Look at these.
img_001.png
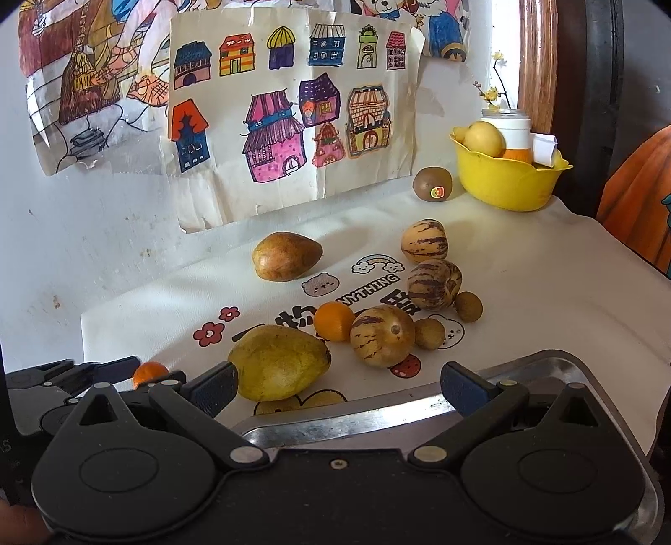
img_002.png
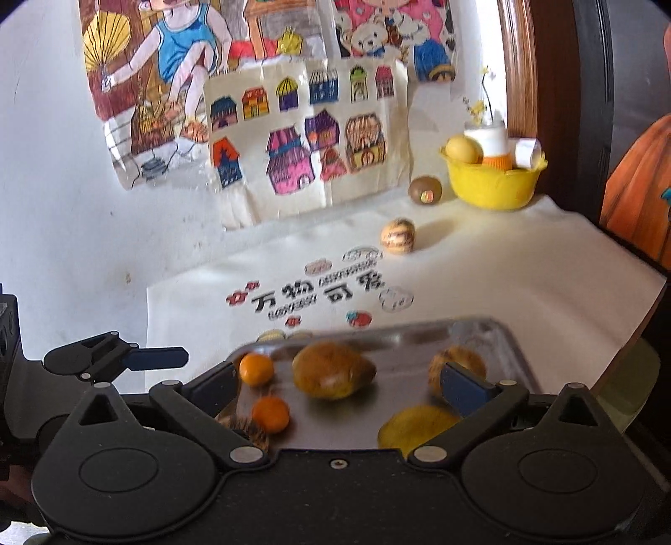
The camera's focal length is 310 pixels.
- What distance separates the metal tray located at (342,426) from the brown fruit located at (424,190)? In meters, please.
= 0.448
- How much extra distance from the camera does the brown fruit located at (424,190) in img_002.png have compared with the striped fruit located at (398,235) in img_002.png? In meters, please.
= 0.120
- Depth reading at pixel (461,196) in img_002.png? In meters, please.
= 0.545
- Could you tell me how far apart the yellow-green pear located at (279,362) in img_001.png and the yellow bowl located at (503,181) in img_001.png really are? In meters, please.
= 0.400
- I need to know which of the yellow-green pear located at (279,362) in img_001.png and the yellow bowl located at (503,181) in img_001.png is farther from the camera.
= yellow bowl
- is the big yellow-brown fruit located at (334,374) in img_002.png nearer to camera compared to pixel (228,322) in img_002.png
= yes
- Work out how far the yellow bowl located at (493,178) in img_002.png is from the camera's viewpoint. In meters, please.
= 0.452
